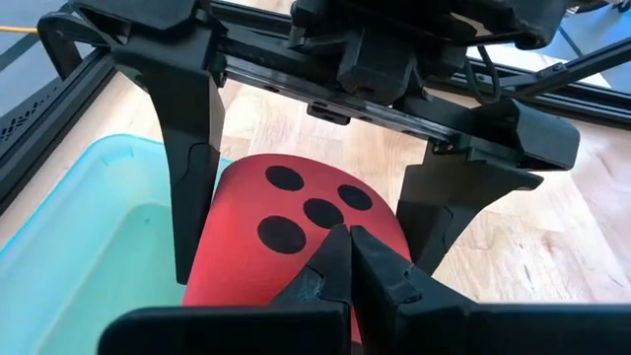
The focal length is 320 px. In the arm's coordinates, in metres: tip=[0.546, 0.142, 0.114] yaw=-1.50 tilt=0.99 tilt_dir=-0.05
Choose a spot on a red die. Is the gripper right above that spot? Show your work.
Red die: pixel (286, 196)
Spot straight below the gripper: (305, 308)
Gap right in the image ≈ -0.021 m
Gap up in the image ≈ 0.016 m
Image right, in the arm's axes = (cos(yaw), sin(yaw)) = (cos(-1.50), sin(-1.50)) = (0.071, -0.997)
Image up, in the arm's axes = (-sin(yaw), cos(yaw)) = (0.997, 0.071)
Move = gap right × image right + gap up × image up = -0.021 × (0.071, -0.997) + 0.016 × (0.997, 0.071) = (0.014, 0.022) m
New position = tip + move = (0.546, 0.142) + (0.014, 0.022) = (0.560, 0.164) m
Length of the move = √(0.014² + 0.022²) = 0.026 m
Lined up (within 0.02 m)? 0.026 ≥ 0.02, so no
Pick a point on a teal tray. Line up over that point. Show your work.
Teal tray: pixel (89, 262)
Spot straight below the gripper: (305, 308)
Gap right in the image ≈ -0.121 m
Gap up in the image ≈ 0.017 m
Image right, in the arm's axes = (cos(yaw), sin(yaw)) = (cos(-1.50), sin(-1.50)) = (0.071, -0.997)
Image up, in the arm's axes = (-sin(yaw), cos(yaw)) = (0.997, 0.071)
Move = gap right × image right + gap up × image up = -0.121 × (0.071, -0.997) + 0.017 × (0.997, 0.071) = (0.008, 0.122) m
New position = tip + move = (0.546, 0.142) + (0.008, 0.122) = (0.554, 0.264) m
Length of the move = √(0.008² + 0.122²) = 0.122 m
Lined up to begin with (within 0.02 m)? 0.122 ≥ 0.02, so no
